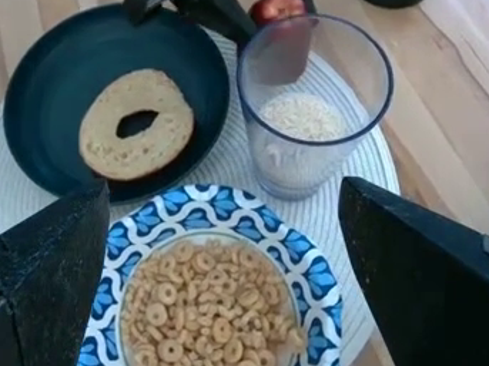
Input: With respect to the gripper, is the bagel near (129, 157) located on the left or on the right?
Output: left
Input: State the distance between the gripper fingertips and the cereal-filled bowl near (217, 305). In cm, please. Digits only.
Output: 24.8
Input: how much further does the gripper need to advance to be level with the bagel near (129, 157)
In cm, please. Digits only.
Output: 25.1
